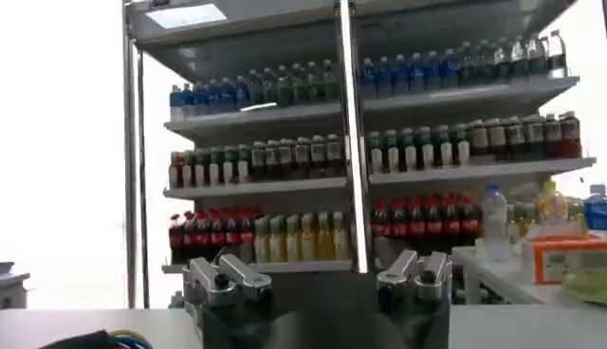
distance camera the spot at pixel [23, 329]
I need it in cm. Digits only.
61
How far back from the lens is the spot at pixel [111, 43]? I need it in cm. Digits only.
236
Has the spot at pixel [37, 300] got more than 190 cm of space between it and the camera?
yep
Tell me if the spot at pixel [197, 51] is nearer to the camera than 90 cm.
nope
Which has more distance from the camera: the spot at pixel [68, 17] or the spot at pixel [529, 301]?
spot at pixel [68, 17]
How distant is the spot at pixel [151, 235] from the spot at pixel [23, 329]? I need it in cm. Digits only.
169
